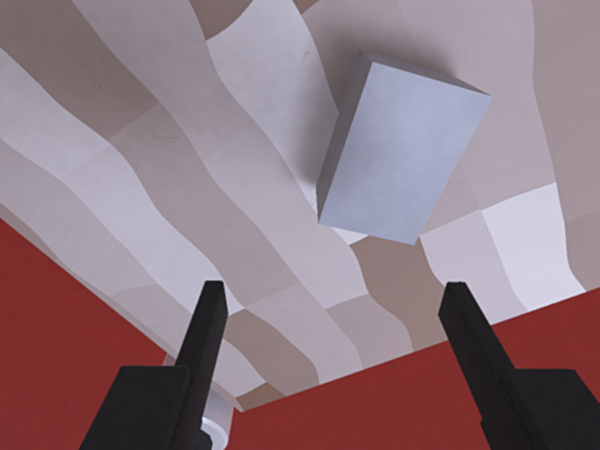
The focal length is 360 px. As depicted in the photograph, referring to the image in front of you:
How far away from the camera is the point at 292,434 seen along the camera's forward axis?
6.739ft

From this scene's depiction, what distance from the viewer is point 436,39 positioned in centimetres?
18.1

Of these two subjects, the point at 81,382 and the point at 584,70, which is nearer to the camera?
the point at 584,70

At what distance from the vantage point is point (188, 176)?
0.223m

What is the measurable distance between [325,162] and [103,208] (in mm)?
150

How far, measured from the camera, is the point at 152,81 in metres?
0.192

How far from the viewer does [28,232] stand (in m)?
0.247

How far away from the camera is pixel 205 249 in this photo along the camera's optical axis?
25.4 cm

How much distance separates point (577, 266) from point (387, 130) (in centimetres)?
20.3

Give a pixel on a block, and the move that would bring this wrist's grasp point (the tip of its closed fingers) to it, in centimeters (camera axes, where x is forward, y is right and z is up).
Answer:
(395, 147), offset (4.2, 3.3, 6.1)

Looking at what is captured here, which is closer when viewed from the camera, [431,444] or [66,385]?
[66,385]

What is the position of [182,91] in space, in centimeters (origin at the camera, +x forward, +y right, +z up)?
(19.5, -6.5, 7.3)

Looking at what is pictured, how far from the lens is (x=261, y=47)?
0.600 ft

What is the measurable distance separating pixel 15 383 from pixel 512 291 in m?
2.352

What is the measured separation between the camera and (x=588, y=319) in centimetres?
152.4

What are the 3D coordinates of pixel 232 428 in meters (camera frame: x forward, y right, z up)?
(2.026, -0.382, -1.162)

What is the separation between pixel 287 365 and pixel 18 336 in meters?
1.845

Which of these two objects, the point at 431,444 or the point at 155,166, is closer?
the point at 155,166
